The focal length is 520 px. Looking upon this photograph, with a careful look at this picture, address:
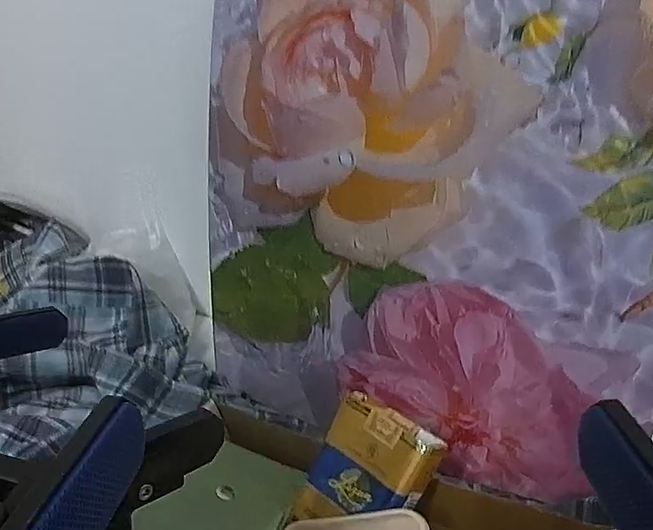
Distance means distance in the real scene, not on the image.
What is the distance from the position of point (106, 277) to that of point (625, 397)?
38.6 cm

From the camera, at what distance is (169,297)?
45.8 cm

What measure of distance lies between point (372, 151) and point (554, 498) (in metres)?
0.218

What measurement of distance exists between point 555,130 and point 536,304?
8.4cm

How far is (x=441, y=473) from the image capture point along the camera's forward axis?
287mm

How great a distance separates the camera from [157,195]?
434 millimetres

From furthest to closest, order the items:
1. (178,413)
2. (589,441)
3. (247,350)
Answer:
(247,350), (178,413), (589,441)

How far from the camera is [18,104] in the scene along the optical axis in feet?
1.668

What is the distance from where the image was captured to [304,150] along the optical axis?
0.291 meters

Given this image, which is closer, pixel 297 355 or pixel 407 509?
pixel 407 509

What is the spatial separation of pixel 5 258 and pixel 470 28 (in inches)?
19.19

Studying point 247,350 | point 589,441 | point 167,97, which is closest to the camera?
point 589,441

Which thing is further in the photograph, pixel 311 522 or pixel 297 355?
pixel 297 355

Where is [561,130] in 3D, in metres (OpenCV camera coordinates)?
(0.105, -0.061, 0.211)

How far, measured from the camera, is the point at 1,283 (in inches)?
17.86

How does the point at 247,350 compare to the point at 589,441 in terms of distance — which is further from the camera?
the point at 247,350

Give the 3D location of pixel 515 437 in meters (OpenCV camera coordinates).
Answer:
(0.101, 0.094, 0.257)

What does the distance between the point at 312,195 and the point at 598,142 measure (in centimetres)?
15.9

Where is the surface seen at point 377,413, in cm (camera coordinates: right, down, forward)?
(2.3, 7.0, 23.7)

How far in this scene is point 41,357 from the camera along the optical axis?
1.157 ft

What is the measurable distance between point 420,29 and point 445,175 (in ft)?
0.247

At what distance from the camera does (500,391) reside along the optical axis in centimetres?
25.6

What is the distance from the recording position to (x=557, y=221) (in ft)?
0.728
